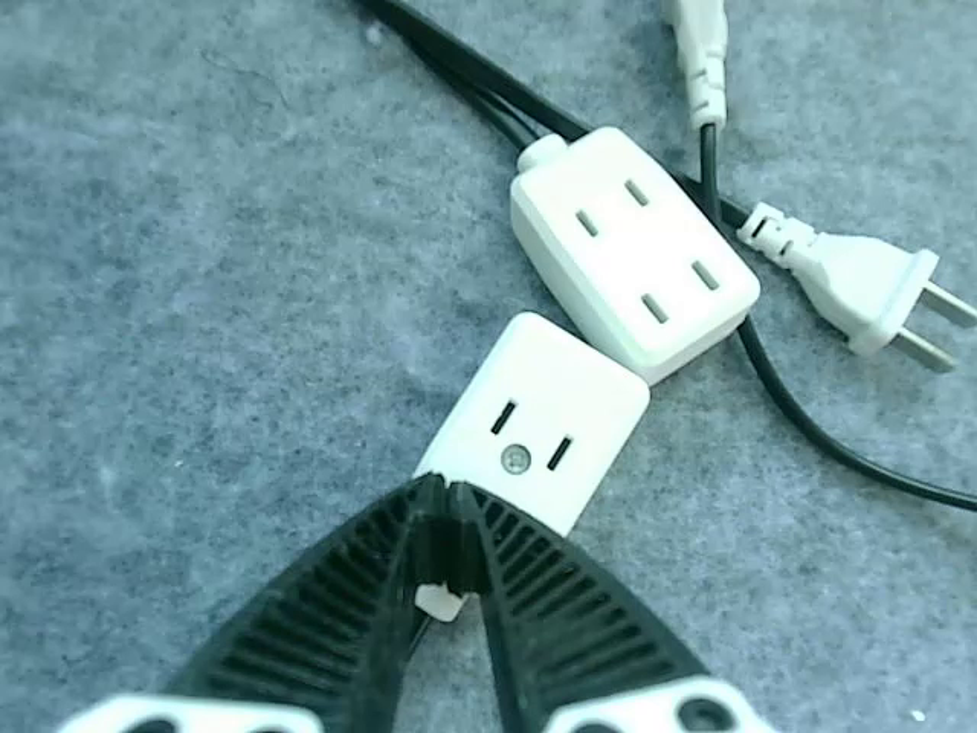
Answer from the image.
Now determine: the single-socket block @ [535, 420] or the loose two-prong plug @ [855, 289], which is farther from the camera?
Probably the loose two-prong plug.
